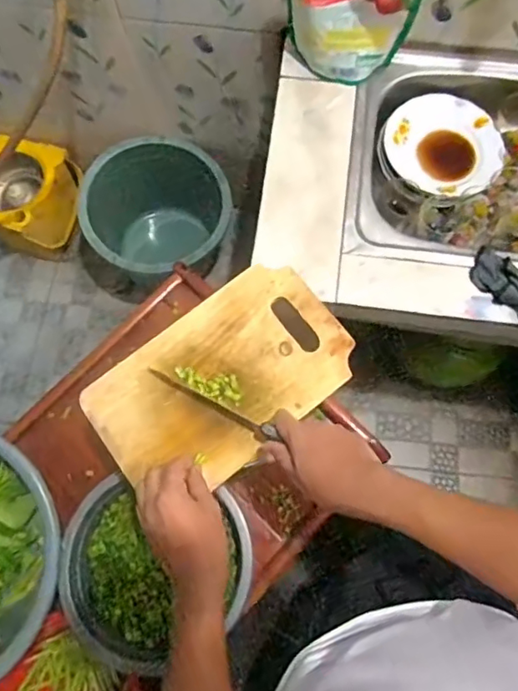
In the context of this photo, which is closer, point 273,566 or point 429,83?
point 273,566

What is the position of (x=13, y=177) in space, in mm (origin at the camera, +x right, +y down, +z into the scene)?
(-665, -459, 1458)

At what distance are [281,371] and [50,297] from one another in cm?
111.3

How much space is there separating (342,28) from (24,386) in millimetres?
1165

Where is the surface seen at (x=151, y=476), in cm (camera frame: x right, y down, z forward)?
(-11.0, 13.3, 57.6)

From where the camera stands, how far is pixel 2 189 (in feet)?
4.779

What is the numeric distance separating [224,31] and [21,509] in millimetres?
850

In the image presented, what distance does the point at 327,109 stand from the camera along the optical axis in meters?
0.864

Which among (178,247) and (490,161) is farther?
(178,247)

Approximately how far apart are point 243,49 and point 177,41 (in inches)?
4.91

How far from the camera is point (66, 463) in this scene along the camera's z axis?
831 millimetres

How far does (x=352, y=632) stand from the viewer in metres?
0.513

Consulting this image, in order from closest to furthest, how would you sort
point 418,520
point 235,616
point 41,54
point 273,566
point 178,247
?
point 418,520 < point 235,616 < point 273,566 < point 41,54 < point 178,247

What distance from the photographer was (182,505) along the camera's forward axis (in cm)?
54.0

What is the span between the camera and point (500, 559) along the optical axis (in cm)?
41.4

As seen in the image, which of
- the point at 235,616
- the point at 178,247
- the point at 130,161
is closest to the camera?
the point at 235,616

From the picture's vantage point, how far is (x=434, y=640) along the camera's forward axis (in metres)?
0.415

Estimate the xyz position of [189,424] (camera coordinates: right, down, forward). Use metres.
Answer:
(-0.078, 0.086, 0.624)

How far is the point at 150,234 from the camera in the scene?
153.2 centimetres

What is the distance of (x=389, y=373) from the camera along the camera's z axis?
143.6 centimetres

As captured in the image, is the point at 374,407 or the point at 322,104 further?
the point at 374,407

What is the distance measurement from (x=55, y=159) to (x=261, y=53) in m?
0.639

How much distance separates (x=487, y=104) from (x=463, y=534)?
77.2cm
